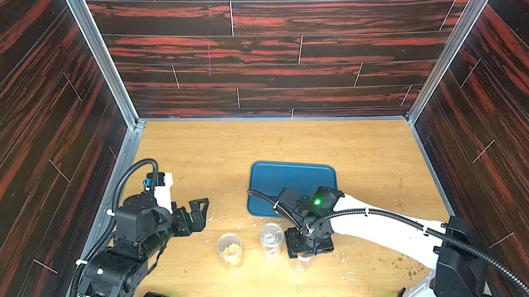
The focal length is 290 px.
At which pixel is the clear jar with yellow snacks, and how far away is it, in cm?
(229, 244), 81.9 cm
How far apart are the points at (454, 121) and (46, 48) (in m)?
1.25
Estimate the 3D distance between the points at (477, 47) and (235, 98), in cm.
81.7
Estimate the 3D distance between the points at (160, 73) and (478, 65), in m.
1.04
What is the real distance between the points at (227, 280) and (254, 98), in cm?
66.4
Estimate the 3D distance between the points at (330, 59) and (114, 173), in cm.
90.4
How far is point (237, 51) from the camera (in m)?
0.99
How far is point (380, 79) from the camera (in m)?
1.09
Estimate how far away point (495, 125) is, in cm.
81.3
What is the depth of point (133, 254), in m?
0.50
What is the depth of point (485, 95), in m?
0.85
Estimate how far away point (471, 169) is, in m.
0.91
